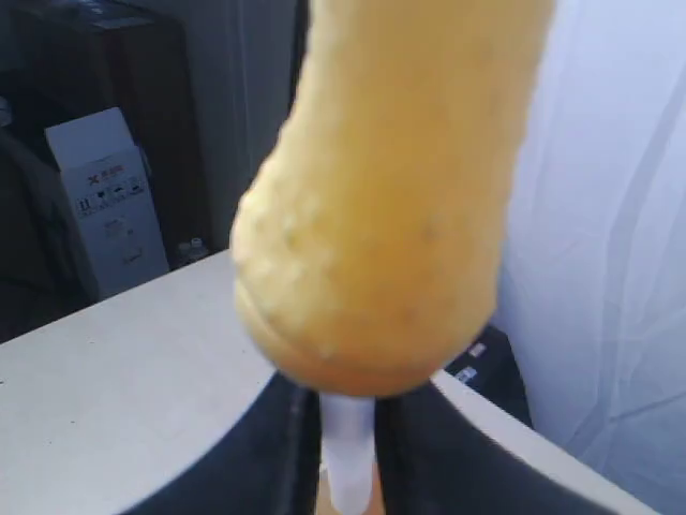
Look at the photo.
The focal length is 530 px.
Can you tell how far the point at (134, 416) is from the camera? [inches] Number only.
21

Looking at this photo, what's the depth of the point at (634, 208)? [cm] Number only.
55

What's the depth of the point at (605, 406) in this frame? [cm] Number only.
64

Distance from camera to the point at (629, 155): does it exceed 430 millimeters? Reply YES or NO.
YES.

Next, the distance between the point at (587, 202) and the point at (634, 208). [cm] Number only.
5

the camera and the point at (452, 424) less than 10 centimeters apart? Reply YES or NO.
YES.

